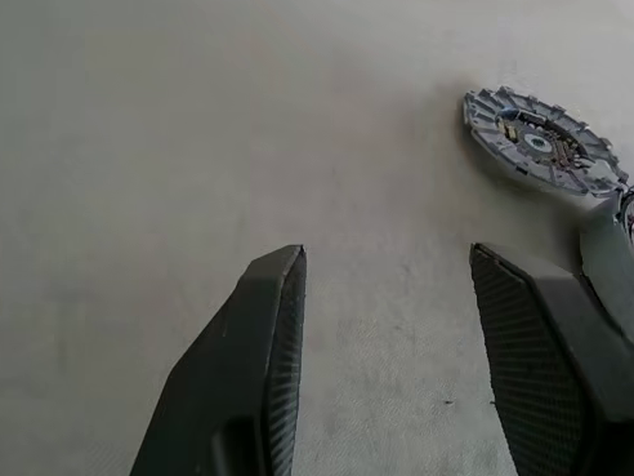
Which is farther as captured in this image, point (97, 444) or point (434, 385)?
point (434, 385)

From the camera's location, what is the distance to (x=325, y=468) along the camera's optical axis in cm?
14.3

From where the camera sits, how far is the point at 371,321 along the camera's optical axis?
0.174 m

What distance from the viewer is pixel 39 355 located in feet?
0.414

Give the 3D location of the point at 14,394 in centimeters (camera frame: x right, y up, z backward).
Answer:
(-7.0, -3.6, -12.0)

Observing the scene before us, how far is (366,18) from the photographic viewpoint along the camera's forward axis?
0.271 m

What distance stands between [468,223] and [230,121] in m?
0.112

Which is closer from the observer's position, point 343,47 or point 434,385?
point 434,385

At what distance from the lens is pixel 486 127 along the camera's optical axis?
9.79 inches

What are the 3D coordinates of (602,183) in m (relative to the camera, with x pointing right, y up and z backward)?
(0.142, 0.027, -0.242)

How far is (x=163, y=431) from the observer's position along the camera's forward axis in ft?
0.211

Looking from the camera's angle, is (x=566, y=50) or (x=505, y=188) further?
(x=566, y=50)

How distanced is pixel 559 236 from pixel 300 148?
144mm

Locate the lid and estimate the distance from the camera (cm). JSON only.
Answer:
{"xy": [543, 142], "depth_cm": 26.3}

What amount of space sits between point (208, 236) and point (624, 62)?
17.69 inches

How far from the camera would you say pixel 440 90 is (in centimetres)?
26.7

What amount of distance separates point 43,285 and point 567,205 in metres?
0.251

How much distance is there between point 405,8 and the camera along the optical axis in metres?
0.297
